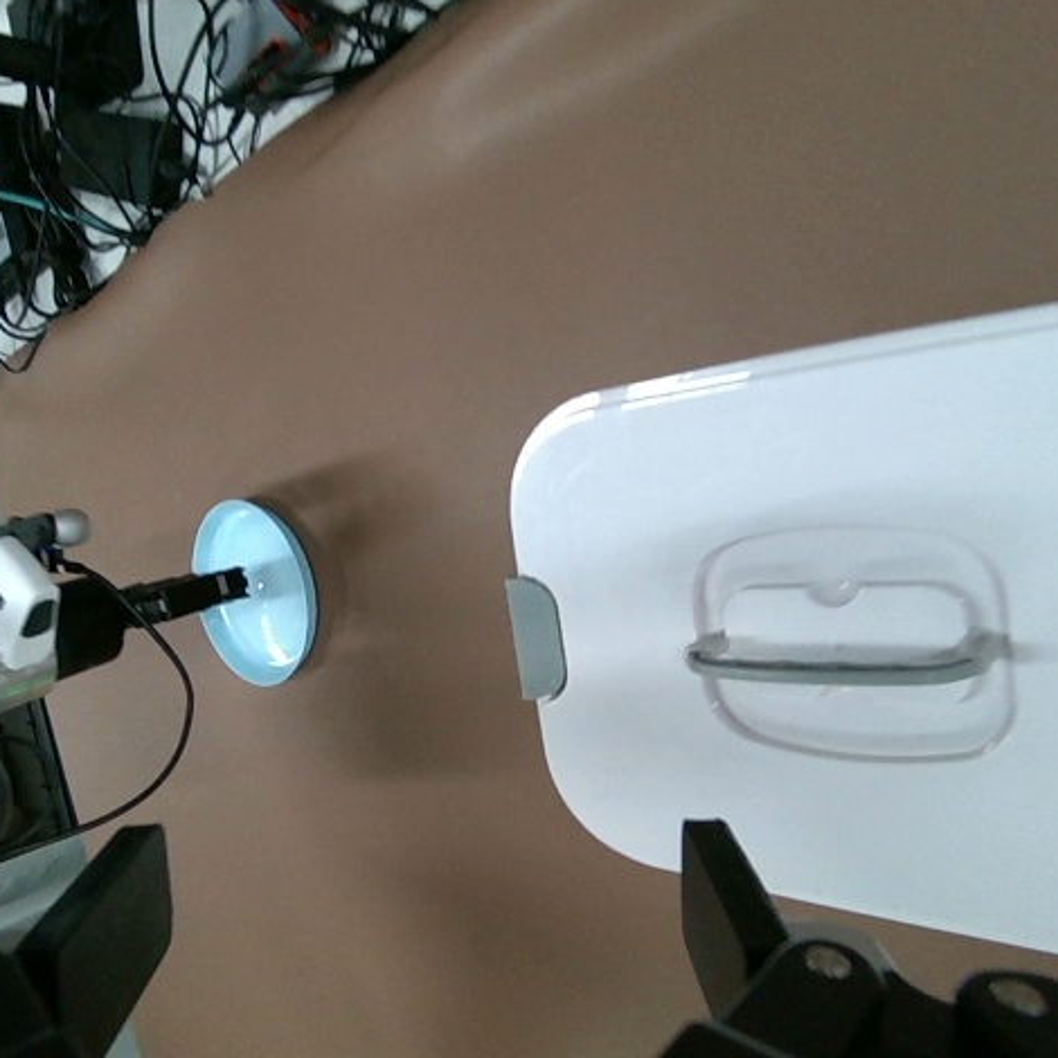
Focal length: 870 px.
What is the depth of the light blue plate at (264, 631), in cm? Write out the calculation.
Physical size: about 18.6 cm
Edges: (243, 501), (270, 686)
Apparent size = sqrt((270 - 243)^2 + (686 - 501)^2) = 187 px
Depth = focal length * physical size / apparent size = 870 * 18.6 / 187 = 86.5 cm
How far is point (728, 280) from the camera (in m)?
0.521
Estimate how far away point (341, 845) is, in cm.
85.8
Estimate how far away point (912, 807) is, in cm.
35.1
